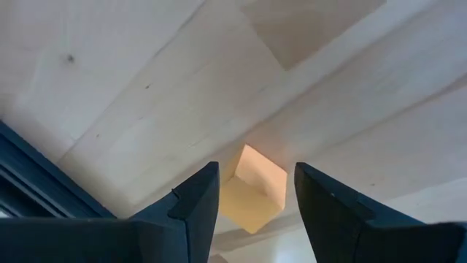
Work out how far left or right the pale tan block at (251, 191) is from the claw. Answer in cm. Reply in plain English. -> That's 0.3 centimeters to the left.
Based on the wrist camera, what up or down move of the end effector aligns it with the pale tan block at (251, 191) (cm)? Reply in plain English. -> You need 0.8 centimeters down.
